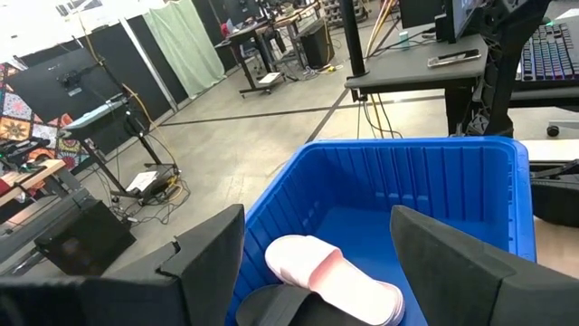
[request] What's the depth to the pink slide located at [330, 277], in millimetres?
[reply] Maybe 517 millimetres.
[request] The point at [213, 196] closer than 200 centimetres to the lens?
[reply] no
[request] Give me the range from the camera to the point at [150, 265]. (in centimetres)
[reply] It's about 6.2 centimetres away.
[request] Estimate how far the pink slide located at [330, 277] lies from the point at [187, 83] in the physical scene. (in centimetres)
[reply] Straight line: 551.7 centimetres.
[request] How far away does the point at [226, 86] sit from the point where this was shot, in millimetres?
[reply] Maybe 5525 millimetres.
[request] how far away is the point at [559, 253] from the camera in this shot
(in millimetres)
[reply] About 507 millimetres from the camera.
